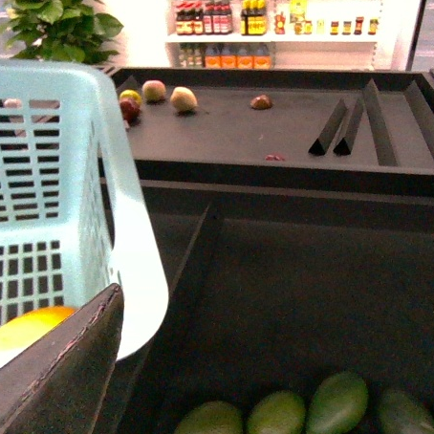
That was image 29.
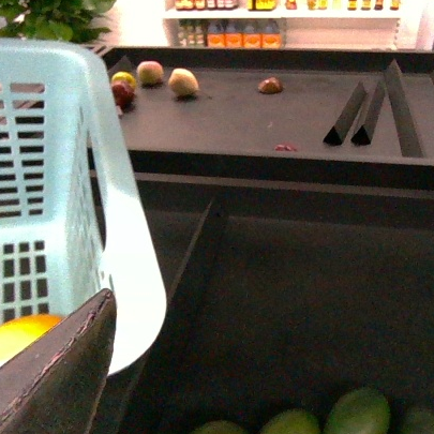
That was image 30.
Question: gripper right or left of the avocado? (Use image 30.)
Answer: Left.

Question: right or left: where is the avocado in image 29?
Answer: Right.

